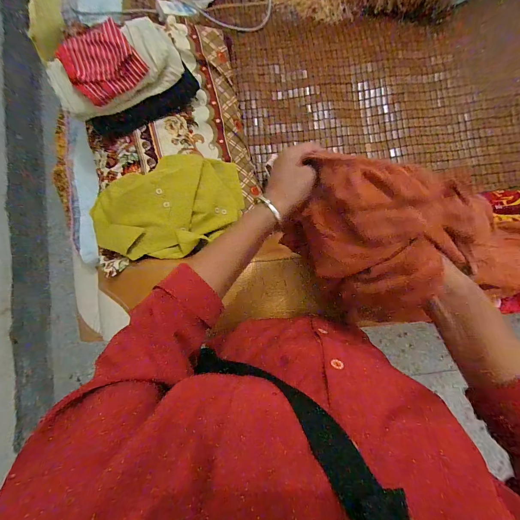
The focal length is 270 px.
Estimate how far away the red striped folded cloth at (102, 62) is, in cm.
55.6
